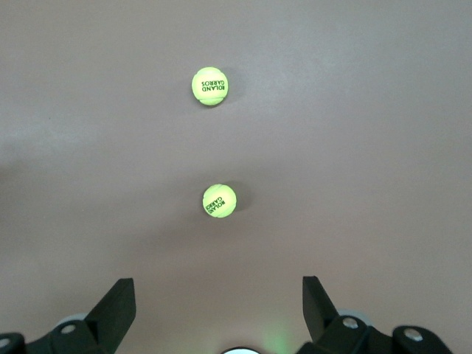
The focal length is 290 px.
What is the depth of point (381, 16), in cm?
54.4
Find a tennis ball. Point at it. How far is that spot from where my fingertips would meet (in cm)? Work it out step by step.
Where the fingertips would meet: at (218, 282), depth ≈ 16.4 cm
Tennis ball: at (210, 81), depth ≈ 51.0 cm
Forward = object depth − fingertip depth = 51.0 − 16.4 = 34.6 cm
Right of the fingertips ≈ -3.8 cm
Down from the fingertips ≈ -23.3 cm
Total distance = √(forward² + right² + down²) = √(34.6² + (-3.8)² + (-23.3)²) = 41.9 cm
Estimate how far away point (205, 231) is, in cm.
62.9
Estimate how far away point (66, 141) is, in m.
0.594
